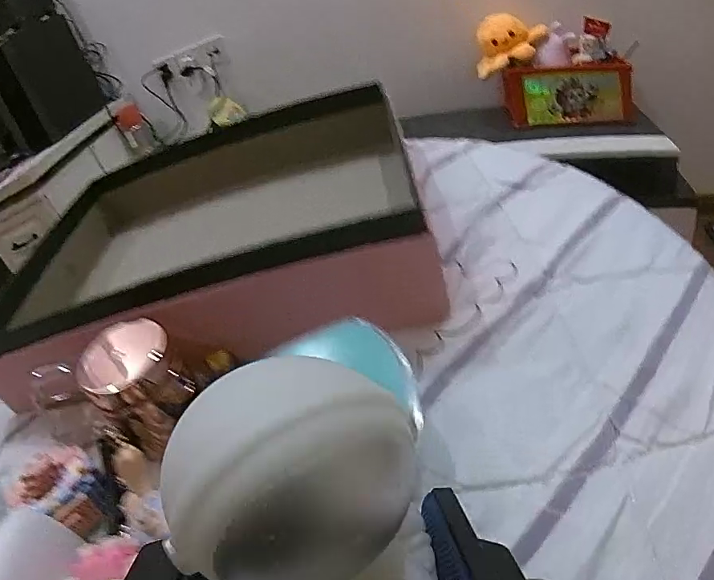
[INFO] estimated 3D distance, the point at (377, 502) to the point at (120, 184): 0.421 meters
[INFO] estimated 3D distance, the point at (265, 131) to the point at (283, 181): 0.048 meters
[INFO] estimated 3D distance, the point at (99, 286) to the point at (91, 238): 0.068 meters
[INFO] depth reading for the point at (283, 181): 0.397 meters
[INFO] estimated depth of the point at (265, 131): 0.398 meters
